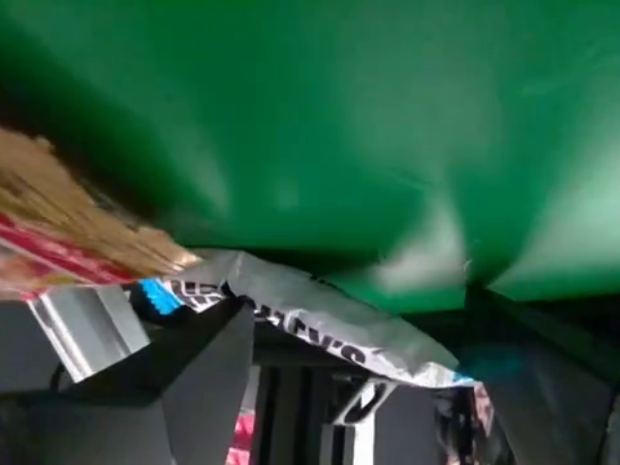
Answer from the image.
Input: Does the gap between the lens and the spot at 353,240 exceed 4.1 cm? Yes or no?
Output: Yes.
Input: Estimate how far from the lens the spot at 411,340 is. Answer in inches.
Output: 3.7 in.
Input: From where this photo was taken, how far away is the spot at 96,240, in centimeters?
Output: 8.6 cm.
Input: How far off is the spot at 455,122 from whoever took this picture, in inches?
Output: 2.0 in.
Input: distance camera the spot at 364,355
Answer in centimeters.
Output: 9.3 cm.
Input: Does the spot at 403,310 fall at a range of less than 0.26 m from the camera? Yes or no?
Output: Yes.
